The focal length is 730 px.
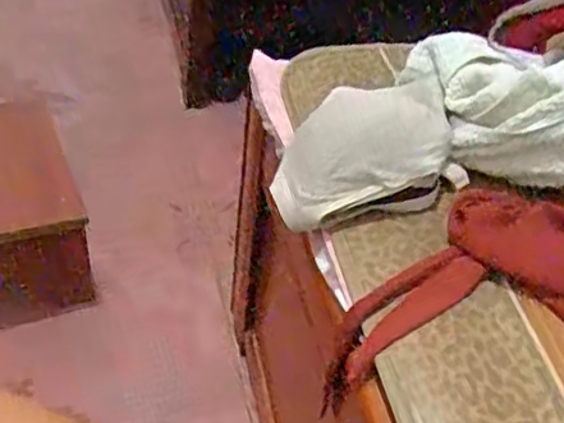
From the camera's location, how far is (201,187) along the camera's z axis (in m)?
1.43

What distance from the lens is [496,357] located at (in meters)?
0.57

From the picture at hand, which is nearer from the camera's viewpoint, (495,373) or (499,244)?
(495,373)

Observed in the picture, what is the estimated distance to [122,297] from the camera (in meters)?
1.28

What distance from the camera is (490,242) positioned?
62.6cm

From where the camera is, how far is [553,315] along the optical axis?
594 mm

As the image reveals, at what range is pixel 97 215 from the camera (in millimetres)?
1356

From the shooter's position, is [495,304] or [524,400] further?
[495,304]

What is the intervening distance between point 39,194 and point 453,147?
83.2cm

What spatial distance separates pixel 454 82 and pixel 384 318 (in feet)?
0.84

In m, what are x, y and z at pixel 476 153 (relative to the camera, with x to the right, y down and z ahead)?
(0.183, -0.053, 0.687)

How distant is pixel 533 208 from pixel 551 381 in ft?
0.53

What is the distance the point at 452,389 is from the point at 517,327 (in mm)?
83

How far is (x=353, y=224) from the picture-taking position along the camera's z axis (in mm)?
666

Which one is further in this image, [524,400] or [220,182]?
[220,182]

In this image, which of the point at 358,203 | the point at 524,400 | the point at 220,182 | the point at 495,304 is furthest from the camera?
the point at 220,182

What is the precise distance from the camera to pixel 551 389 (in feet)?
1.81

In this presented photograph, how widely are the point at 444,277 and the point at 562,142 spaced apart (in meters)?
0.16

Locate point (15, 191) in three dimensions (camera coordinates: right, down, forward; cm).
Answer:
(-47.0, -3.5, 128.8)

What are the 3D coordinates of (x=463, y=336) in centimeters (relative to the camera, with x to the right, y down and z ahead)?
(14.8, 10.2, 58.4)

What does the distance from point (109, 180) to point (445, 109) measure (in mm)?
825

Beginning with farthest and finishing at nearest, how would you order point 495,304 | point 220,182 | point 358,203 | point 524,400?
point 220,182, point 358,203, point 495,304, point 524,400

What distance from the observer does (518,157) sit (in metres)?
0.67
